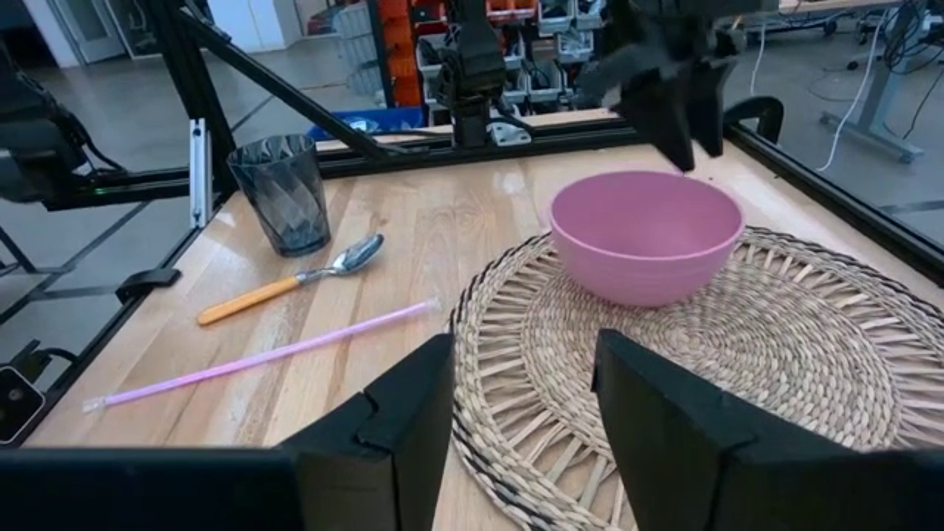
Query: Grasp planning: width of the dark ribbed cup located at x=273, y=164 (cm)? Answer in a sentence.
Result: The width across the dark ribbed cup located at x=273, y=164 works out to 7.4 cm.
Query: Tell me how far into the scene the dark ribbed cup located at x=273, y=164 sits, measured from the camera. Use cm. Answer in a sentence.
Result: From the lens, the dark ribbed cup located at x=273, y=164 is about 47.1 cm away.
Query: The orange handle located at x=286, y=285 or the pink straw located at x=106, y=400, farther from camera? Answer in a sentence.
Result: Between the orange handle located at x=286, y=285 and the pink straw located at x=106, y=400, the object deeper in the scene is the orange handle.
Query: What does the dark ribbed cup located at x=273, y=164 measure lengthwise (cm)? Answer in a sentence.
Result: The true length of the dark ribbed cup located at x=273, y=164, not its pixel size, is 13.2 cm.
